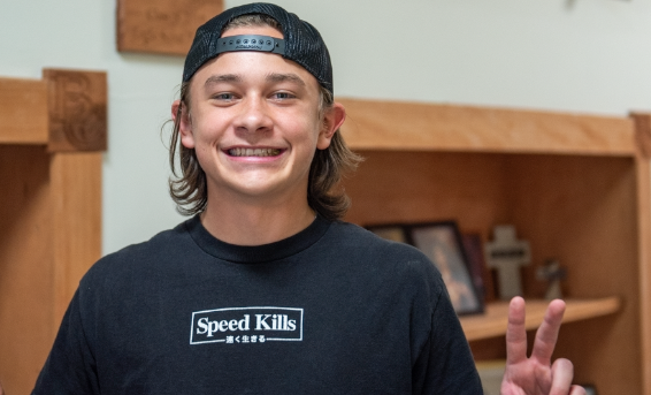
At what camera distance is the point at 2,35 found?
4.56 feet

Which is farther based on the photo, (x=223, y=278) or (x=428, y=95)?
(x=428, y=95)

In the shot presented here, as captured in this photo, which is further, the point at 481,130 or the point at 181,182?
the point at 481,130

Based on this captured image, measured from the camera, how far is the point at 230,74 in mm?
1114

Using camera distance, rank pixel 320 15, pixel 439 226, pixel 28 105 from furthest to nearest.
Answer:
1. pixel 439 226
2. pixel 320 15
3. pixel 28 105

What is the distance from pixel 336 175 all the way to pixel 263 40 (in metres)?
0.24

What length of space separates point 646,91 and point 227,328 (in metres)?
1.80

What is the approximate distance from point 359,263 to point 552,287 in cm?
161

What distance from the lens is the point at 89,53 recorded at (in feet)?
4.88

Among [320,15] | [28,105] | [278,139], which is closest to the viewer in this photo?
[278,139]

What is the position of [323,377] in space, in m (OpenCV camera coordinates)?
(0.00, 0.21, 1.07)

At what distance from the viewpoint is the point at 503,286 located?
2.60 m

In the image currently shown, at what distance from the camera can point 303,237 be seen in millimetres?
1149

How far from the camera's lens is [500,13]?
2183 millimetres

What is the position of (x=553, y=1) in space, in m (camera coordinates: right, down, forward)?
(0.57, -0.49, 2.31)

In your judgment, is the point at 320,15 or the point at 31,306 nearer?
the point at 31,306

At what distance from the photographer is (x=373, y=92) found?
1909 millimetres

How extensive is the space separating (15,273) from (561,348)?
5.58ft

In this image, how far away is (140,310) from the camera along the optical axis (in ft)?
3.67

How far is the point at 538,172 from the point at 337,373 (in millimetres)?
1720

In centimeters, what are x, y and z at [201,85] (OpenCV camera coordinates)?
(-16, -14, 114)

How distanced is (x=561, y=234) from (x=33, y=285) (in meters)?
1.65

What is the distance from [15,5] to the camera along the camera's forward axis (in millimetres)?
1401
